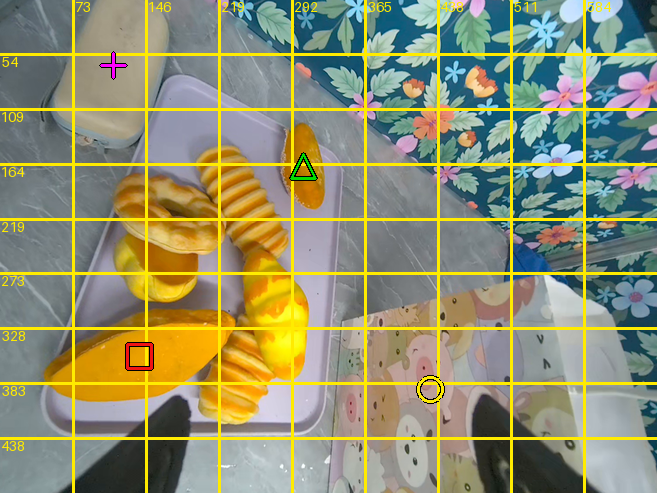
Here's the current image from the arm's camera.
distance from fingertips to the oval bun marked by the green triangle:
33.3 cm
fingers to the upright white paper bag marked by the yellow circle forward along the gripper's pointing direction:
11.8 cm
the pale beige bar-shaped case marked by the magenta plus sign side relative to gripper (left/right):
Left
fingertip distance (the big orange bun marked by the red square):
22.1 cm
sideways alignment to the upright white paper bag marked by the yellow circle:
Right 8.9 cm
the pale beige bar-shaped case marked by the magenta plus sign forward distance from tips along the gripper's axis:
28.7 cm
